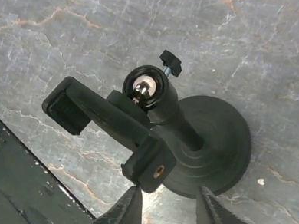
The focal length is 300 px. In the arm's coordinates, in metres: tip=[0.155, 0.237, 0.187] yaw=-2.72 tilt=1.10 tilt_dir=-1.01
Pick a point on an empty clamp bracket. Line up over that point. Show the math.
Empty clamp bracket: pixel (109, 123)
Where the gripper would land: (215, 205)
Offset right in the image ~ -0.031 m
Offset up in the image ~ 0.037 m
Image right, in the arm's axes = (cos(yaw), sin(yaw)) = (cos(-2.72), sin(-2.72)) = (-0.912, -0.409)
Image up, in the arm's axes = (-sin(yaw), cos(yaw)) = (0.409, -0.912)
Move = offset right * image right + offset up * image up = -0.031 * (-0.912, -0.409) + 0.037 * (0.409, -0.912) = (0.043, -0.021) m
Goal = tip + move = (0.155, 0.237) + (0.043, -0.021) = (0.198, 0.216) m
Distance to move = sqrt(0.043**2 + (-0.021)**2) = 0.048 m
Lined up already (within 0.02 m)? 0.048 >= 0.02, so no
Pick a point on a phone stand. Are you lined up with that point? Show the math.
Phone stand: pixel (209, 159)
Where the gripper would land: (215, 205)
Offset right in the image ~ -0.003 m
Offset up in the image ~ 0.047 m
Image right, in the arm's axes = (cos(yaw), sin(yaw)) = (cos(-2.72), sin(-2.72)) = (-0.912, -0.409)
Image up, in the arm's axes = (-sin(yaw), cos(yaw)) = (0.409, -0.912)
Move = offset right * image right + offset up * image up = -0.003 * (-0.912, -0.409) + 0.047 * (0.409, -0.912) = (0.022, -0.042) m
Goal = tip + move = (0.155, 0.237) + (0.022, -0.042) = (0.177, 0.195) m
Distance to move = sqrt(0.022**2 + (-0.042)**2) = 0.047 m
Lined up (within 0.02 m)? 0.047 >= 0.02, so no
